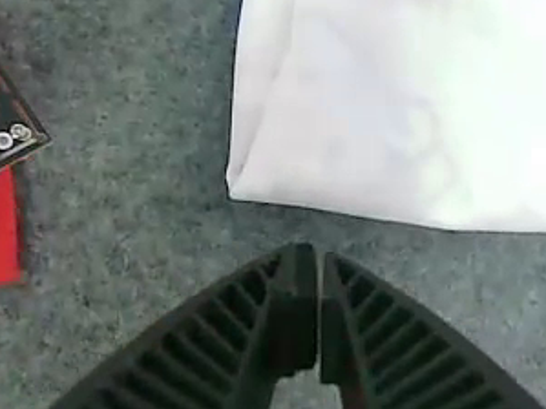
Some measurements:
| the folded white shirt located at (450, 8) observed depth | 30 centimetres |
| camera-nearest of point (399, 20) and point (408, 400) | point (408, 400) |
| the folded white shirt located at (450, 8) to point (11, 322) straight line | 20 centimetres |
